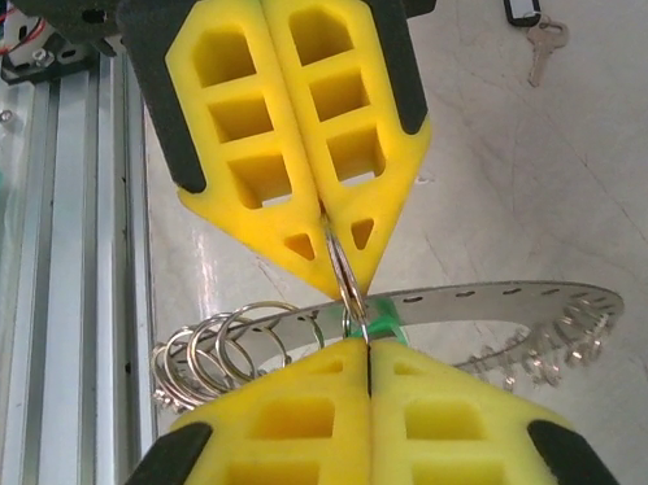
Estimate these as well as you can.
(1) In the gripper's own coordinates, how far up or down is the black key seen at <534, 29> from its approach axis?
Solution: Target offset 13 mm up.
(2) Gripper needs to go left or right to reach the black key seen at <534, 29>?
Solution: Hmm, right.
(3) How far must I push the gripper forward so the fingertips line up with the black key seen at <534, 29>?
Solution: 274 mm or so.
